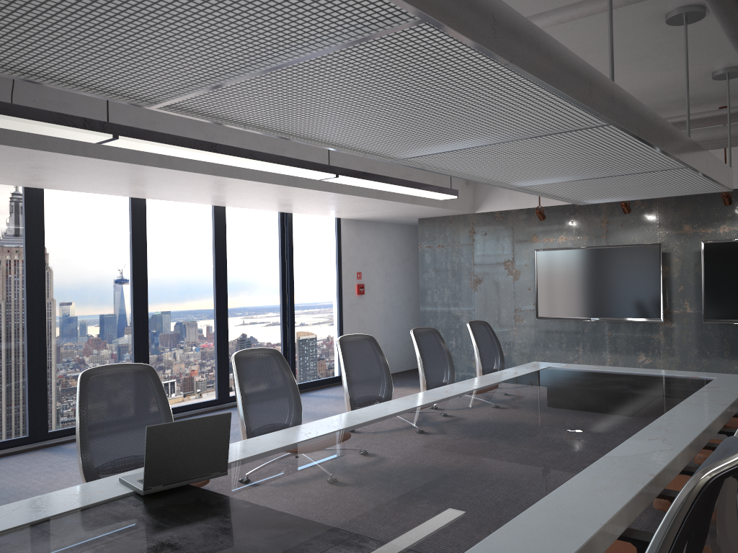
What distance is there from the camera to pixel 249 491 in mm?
2532

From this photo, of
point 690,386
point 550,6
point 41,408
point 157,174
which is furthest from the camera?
point 41,408

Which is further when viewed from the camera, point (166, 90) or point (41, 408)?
point (41, 408)

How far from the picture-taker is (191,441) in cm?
259

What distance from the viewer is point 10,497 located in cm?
481

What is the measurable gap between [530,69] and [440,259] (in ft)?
24.7

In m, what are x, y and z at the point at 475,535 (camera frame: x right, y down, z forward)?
(0.34, 0.83, 2.05)

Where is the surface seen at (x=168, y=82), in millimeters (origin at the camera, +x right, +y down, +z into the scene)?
(-735, -711, 2339)

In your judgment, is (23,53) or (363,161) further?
(363,161)

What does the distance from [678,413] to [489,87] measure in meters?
2.41

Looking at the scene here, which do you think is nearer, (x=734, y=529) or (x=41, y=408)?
(x=734, y=529)

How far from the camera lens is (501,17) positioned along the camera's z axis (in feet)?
6.90

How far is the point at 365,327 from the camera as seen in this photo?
33.7 ft

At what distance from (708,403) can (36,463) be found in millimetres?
5482

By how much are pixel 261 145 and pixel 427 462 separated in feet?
13.4

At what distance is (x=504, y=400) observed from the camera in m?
4.29

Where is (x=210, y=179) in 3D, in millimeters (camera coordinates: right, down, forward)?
(-1464, -893, 5888)

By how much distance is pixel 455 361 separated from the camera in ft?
31.6

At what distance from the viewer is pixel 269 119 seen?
2907 millimetres

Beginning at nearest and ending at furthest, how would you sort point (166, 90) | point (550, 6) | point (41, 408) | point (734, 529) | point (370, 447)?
point (734, 529) < point (166, 90) < point (370, 447) < point (550, 6) < point (41, 408)

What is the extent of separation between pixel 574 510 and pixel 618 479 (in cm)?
44

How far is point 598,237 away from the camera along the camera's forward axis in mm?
8288

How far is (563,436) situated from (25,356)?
5.27 meters
